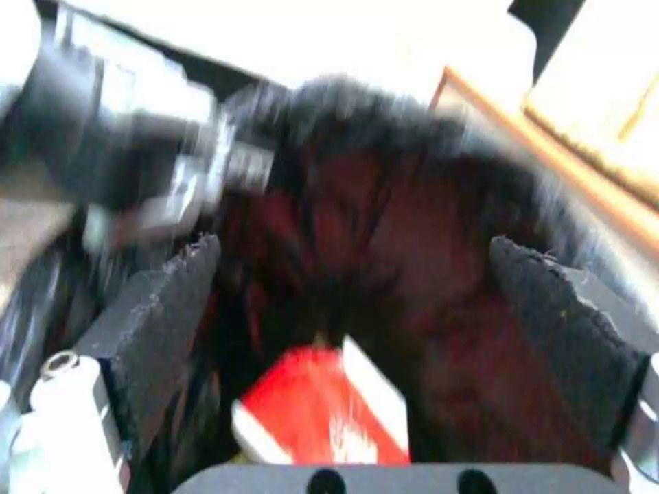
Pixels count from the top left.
Seen from the camera, the surface at (279, 29) lies at a depth of 41.4 cm.
The distance of the surface at (268, 36) from the surface at (279, 29) is about 1.4 cm.
Between the surface at (636, 261) and the surface at (499, 21), the one that comes first in depth is the surface at (636, 261).
The straight-line distance between the surface at (636, 261) and the surface at (442, 89) is 29.5 cm.
The distance separating the surface at (499, 21) and the surface at (610, 208) is roughly 43.5 cm.
Of the surface at (442, 89) and the surface at (631, 71), the camera is closer to the surface at (442, 89).
Depth comparison of the surface at (610, 208) and the surface at (268, 36): the farther is the surface at (268, 36).
